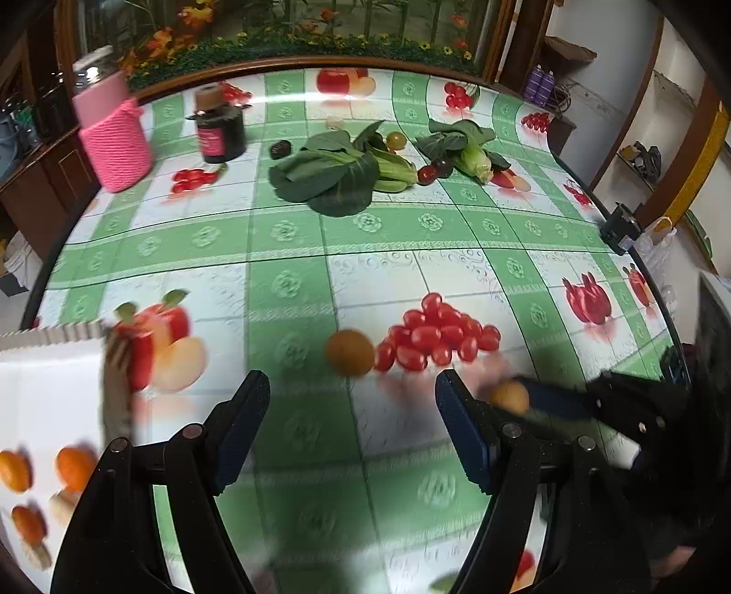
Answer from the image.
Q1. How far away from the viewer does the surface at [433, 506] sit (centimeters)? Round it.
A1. About 12 cm.

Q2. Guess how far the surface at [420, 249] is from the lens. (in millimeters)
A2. About 220 mm from the camera.

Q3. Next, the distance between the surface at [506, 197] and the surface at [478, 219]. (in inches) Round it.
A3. I'd say 3 in.

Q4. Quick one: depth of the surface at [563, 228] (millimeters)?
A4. Depth: 277 mm.

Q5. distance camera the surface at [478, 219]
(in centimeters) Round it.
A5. Around 25 cm.

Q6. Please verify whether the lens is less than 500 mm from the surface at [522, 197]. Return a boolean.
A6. True

